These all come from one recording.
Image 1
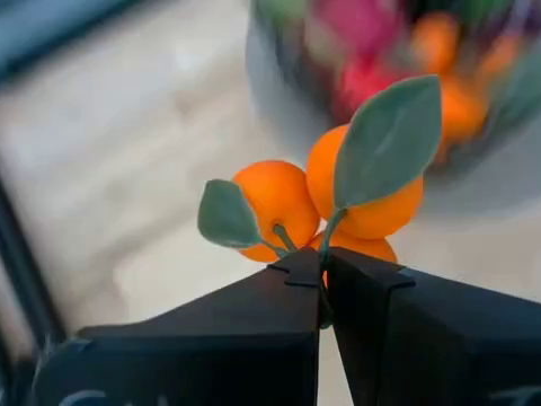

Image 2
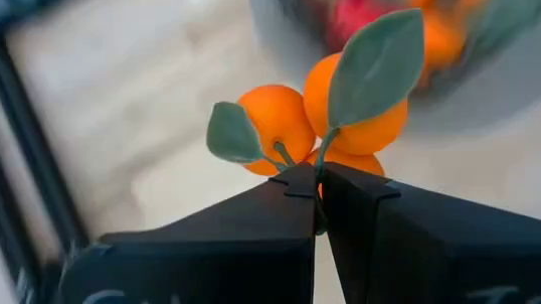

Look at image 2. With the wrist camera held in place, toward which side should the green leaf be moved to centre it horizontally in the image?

Left

